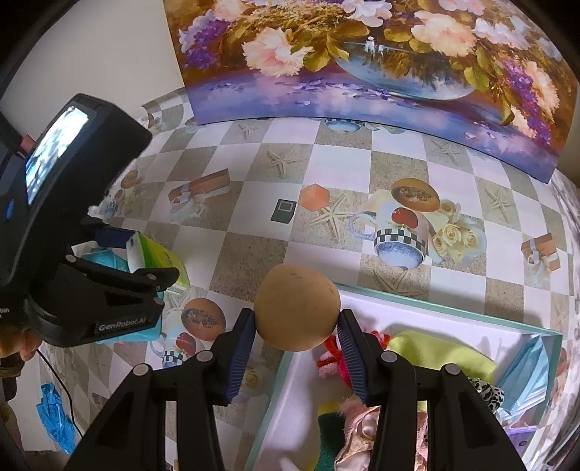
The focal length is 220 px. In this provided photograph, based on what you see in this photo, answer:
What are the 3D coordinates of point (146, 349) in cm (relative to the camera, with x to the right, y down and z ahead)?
(-16.6, 10.7, 19.4)

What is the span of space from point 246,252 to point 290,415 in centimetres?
15.4

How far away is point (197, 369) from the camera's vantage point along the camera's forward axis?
0.065 metres

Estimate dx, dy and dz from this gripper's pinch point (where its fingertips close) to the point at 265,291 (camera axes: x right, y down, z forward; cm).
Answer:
(-1.7, -1.7, -1.0)

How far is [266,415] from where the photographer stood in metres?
0.133

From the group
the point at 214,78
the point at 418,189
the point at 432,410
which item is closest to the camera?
the point at 432,410

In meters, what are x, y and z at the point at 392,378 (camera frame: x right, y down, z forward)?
(0.034, 0.042, 0.062)

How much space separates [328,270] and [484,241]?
0.550ft

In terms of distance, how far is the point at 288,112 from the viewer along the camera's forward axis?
25.5cm

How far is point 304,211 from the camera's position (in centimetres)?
21.0

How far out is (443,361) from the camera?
0.404 ft

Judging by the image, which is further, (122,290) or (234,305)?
(234,305)

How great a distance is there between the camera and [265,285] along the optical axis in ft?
0.399

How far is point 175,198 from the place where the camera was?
0.253m

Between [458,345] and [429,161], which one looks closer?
[458,345]

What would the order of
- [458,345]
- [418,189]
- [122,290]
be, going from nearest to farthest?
1. [122,290]
2. [458,345]
3. [418,189]

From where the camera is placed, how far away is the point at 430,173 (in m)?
0.199

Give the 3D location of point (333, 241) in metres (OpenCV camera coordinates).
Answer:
(0.035, -0.012, 0.196)

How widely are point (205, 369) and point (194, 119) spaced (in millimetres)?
407

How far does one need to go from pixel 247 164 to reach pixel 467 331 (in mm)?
289

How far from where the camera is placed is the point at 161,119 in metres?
0.338

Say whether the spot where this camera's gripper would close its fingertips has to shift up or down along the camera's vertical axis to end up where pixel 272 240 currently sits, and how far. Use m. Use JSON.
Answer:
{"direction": "up", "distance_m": 0.050}

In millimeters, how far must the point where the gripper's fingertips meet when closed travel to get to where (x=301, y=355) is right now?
57

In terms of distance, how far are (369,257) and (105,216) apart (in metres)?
0.415

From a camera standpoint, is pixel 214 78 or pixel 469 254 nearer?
pixel 469 254

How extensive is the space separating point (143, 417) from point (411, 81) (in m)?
0.331

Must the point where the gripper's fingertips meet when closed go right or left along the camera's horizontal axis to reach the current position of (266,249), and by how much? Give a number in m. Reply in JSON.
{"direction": "left", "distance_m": 0.027}
